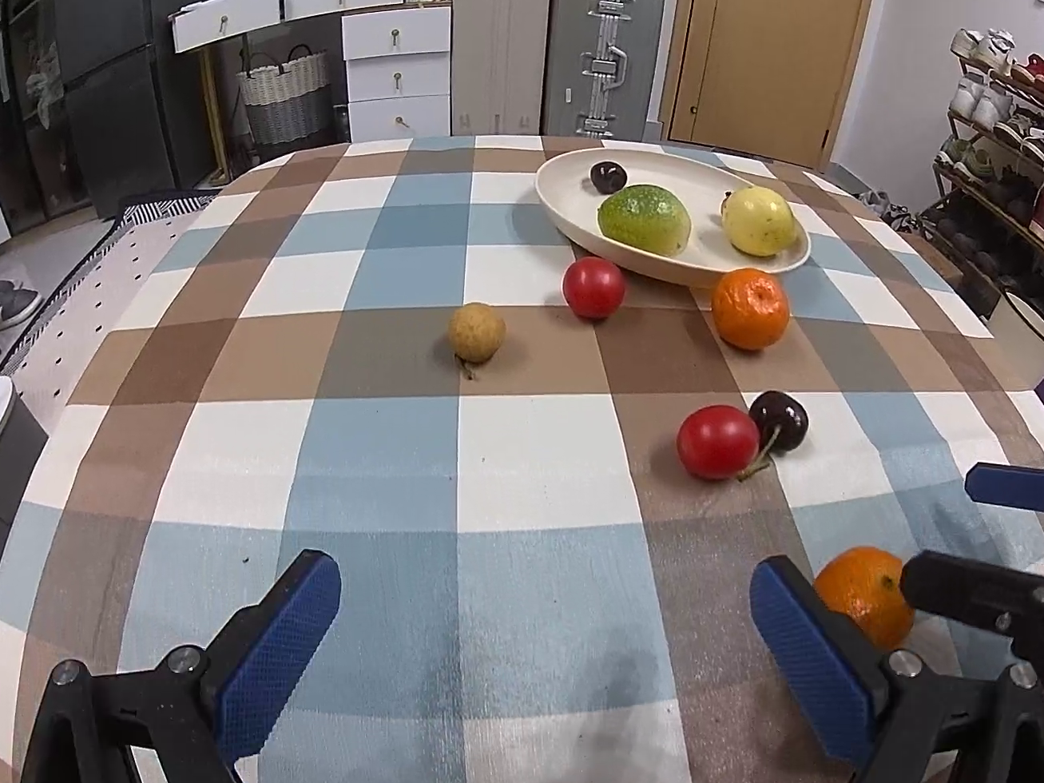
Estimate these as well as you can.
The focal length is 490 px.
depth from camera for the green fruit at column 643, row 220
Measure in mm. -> 247 millimeters
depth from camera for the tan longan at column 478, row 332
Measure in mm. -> 205 millimeters
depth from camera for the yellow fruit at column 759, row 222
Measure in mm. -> 276 millimeters
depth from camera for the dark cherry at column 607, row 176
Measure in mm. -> 338 millimeters
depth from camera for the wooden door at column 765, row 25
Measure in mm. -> 1460 millimeters
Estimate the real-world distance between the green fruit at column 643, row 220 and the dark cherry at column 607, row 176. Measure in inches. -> 4.6 inches
